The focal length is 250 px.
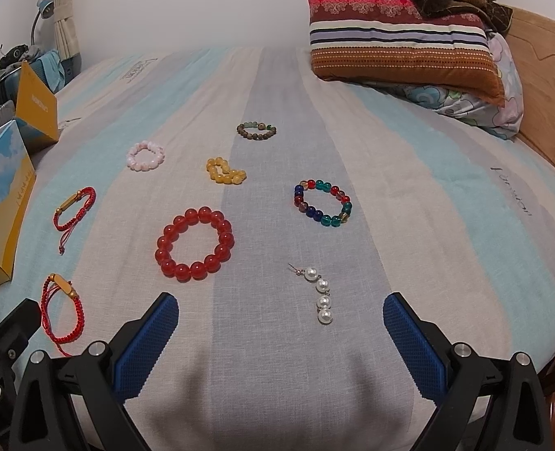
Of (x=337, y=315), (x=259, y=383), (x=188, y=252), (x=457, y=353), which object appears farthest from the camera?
(x=188, y=252)

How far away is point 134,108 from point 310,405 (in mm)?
655

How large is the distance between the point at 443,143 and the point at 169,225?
1.699ft

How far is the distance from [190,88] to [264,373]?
68.6 centimetres

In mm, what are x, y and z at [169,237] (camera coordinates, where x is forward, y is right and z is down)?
(218, -100, 11)

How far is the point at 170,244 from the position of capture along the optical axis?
0.704 ft

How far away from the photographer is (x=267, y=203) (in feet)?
0.857

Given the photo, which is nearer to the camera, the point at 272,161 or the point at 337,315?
the point at 337,315

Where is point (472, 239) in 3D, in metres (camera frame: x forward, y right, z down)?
(0.237, 0.235, 0.017)

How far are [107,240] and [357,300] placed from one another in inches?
9.60

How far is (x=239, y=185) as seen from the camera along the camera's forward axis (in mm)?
280

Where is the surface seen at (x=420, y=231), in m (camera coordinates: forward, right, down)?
(0.244, 0.155, 0.007)

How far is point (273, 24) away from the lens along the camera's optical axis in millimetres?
913

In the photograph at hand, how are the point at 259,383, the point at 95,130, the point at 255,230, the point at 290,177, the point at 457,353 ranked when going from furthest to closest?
the point at 95,130
the point at 290,177
the point at 255,230
the point at 259,383
the point at 457,353

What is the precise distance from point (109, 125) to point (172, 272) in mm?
436

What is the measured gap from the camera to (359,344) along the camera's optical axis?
0.164 metres

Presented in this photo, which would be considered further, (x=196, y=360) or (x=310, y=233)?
(x=310, y=233)

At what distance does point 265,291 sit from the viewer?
19.4 centimetres

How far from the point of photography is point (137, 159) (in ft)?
0.996

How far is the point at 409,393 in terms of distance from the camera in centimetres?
13.4

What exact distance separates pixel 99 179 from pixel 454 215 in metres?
0.474

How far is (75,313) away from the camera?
156 millimetres

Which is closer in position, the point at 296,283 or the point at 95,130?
the point at 296,283
